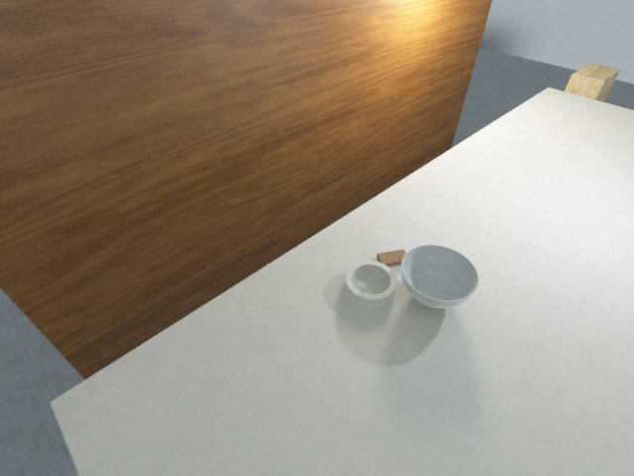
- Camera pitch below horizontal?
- 43°
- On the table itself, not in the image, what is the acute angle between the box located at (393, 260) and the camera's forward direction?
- 77°
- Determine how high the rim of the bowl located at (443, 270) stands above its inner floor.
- 6.5 cm
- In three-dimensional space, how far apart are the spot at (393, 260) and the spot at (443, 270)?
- 9.9 cm
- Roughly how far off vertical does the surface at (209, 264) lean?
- 0°
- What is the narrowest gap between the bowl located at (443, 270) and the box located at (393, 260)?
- 3.9 cm
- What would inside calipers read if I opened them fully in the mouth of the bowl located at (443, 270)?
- 13.3 cm
